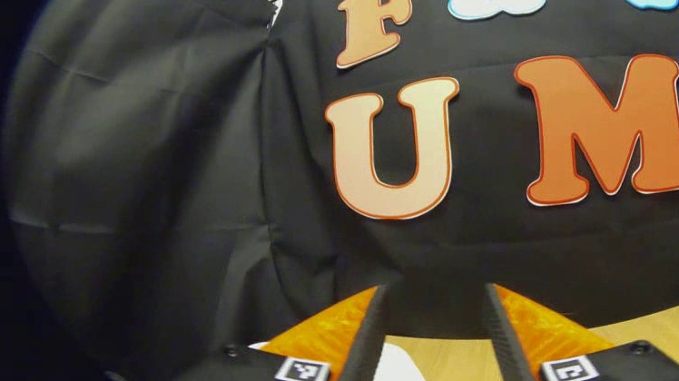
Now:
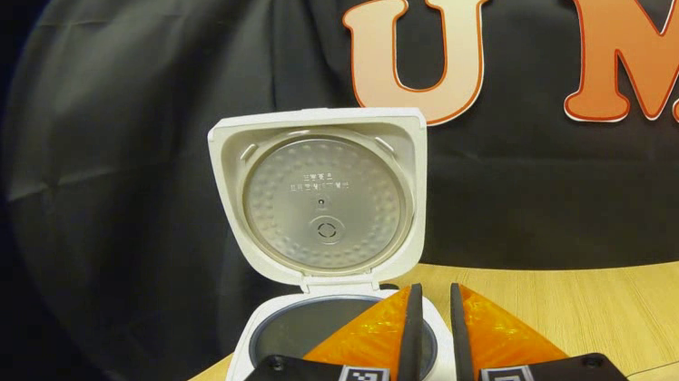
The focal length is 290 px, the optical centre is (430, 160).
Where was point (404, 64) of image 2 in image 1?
[380, 161]
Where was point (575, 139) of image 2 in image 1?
[540, 222]
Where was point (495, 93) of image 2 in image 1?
[463, 187]
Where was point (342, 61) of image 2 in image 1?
[325, 155]
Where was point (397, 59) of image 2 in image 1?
[374, 156]
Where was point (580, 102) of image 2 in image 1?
[542, 189]
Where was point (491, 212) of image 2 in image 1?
[468, 292]
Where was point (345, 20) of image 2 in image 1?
[327, 114]
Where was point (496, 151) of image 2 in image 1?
[467, 237]
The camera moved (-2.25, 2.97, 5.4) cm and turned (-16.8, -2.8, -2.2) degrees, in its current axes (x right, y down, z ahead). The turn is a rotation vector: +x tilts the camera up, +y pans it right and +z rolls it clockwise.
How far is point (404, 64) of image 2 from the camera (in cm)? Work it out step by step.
Match in image 1: (380, 161)
Lens distortion: too large to triangulate
Depth by eye ≈ 55.3 cm
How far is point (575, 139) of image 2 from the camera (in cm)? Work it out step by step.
Match in image 1: (540, 222)
Lens distortion: too large to triangulate
Depth by eye ≈ 47.0 cm
